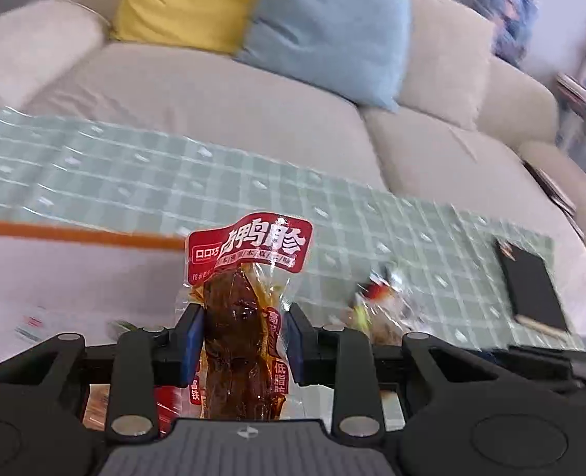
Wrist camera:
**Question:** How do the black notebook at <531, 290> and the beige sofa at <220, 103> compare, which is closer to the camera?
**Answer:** The black notebook

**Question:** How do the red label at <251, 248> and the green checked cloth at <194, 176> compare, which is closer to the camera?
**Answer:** The red label

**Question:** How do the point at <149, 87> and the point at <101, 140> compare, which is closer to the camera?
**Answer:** The point at <101, 140>

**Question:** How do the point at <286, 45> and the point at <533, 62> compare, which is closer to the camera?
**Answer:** The point at <286, 45>

